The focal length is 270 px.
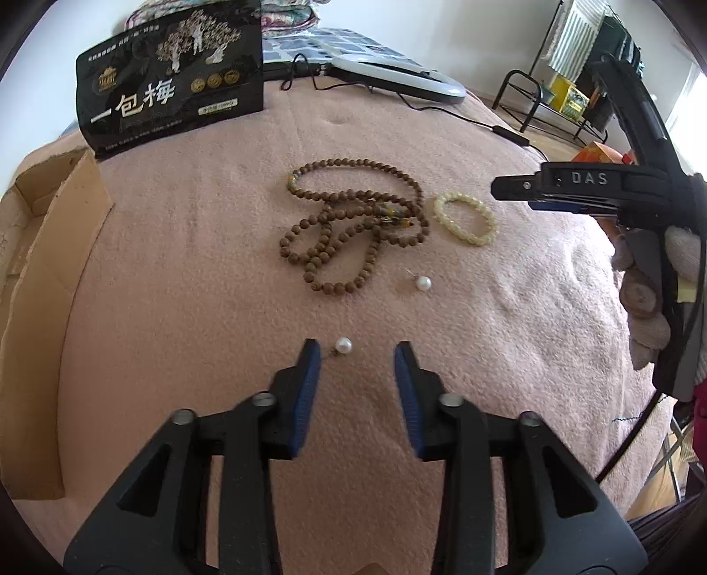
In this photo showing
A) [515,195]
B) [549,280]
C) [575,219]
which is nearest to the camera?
[515,195]

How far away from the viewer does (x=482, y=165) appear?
27.3cm

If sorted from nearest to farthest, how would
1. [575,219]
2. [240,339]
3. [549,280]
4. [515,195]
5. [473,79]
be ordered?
[240,339]
[515,195]
[549,280]
[575,219]
[473,79]

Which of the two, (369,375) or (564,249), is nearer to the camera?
(369,375)

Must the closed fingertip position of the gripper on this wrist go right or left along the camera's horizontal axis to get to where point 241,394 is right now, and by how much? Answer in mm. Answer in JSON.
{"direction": "left", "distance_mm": 56}

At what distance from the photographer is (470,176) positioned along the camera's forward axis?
0.253 m

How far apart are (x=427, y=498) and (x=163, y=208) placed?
0.260 metres

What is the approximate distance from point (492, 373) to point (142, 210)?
11.11 inches

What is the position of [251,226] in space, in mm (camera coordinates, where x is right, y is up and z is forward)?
(-70, 35, 173)

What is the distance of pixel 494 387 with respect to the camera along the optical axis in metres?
0.141

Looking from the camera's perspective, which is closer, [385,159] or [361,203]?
[361,203]

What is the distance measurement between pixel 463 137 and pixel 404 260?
248mm

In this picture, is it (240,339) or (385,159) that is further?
(385,159)

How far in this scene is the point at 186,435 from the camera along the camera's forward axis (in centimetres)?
5.3

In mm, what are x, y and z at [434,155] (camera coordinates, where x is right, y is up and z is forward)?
(85, 133, 263)

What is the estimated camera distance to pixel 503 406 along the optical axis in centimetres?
13.4

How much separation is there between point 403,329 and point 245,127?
0.258 metres

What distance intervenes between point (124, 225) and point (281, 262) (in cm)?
14.3

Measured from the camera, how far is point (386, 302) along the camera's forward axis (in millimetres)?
159

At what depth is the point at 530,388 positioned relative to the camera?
143 millimetres

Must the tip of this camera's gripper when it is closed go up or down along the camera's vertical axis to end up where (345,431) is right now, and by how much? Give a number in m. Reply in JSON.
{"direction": "down", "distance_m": 0.039}

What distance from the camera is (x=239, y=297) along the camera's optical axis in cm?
14.5

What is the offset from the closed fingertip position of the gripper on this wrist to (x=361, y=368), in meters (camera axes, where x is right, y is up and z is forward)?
(0.003, -0.012, 0.005)

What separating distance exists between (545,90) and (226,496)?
2186 millimetres

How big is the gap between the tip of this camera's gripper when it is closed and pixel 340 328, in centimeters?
1.9

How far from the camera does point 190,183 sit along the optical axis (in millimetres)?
188

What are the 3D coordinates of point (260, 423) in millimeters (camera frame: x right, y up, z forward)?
(-26, -39, 64)
